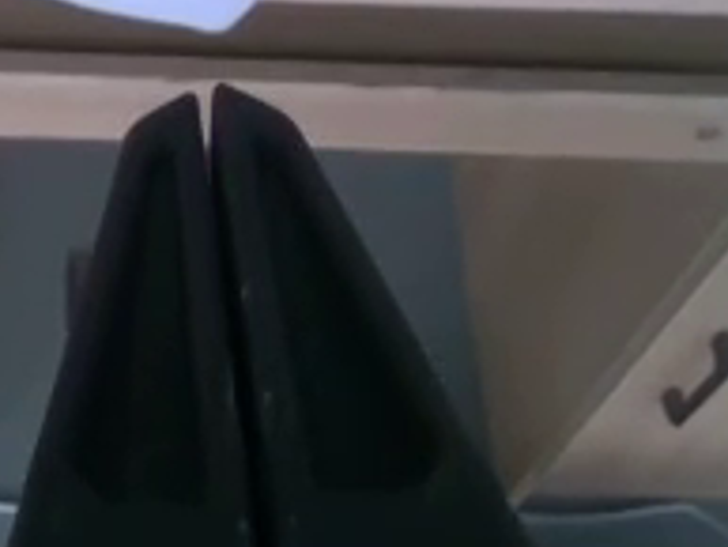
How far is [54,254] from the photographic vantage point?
119.3 centimetres

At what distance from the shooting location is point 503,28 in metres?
0.602

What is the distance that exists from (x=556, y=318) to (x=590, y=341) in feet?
0.218

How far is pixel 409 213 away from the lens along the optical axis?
4.144 feet

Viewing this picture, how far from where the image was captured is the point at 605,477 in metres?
1.067

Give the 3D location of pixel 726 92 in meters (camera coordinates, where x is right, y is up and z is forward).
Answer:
(0.164, 0.086, 0.627)

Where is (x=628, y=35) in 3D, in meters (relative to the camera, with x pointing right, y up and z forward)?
(0.121, 0.114, 0.622)

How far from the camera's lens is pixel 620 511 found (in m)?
1.177

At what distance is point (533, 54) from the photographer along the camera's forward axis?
2.017 ft

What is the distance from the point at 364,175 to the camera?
1282 millimetres

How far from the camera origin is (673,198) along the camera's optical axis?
2.688 feet

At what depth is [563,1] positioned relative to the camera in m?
0.510

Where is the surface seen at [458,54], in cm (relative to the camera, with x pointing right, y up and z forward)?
(4.1, 10.4, 60.6)
